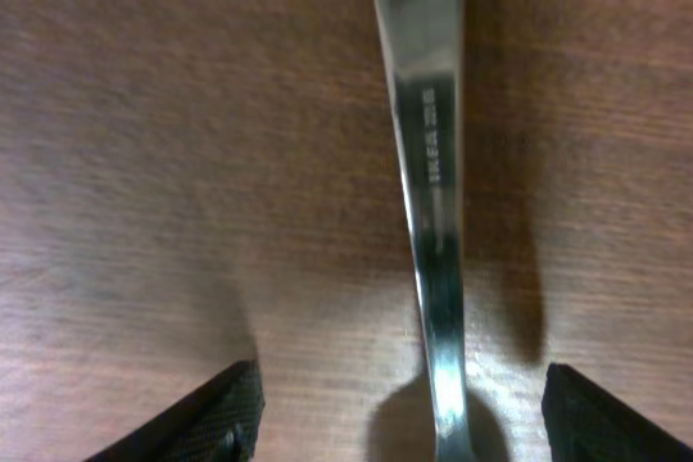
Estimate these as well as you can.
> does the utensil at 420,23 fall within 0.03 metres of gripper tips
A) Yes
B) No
B
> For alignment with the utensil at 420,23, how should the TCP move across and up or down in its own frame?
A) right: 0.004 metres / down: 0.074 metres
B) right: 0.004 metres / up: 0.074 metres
B
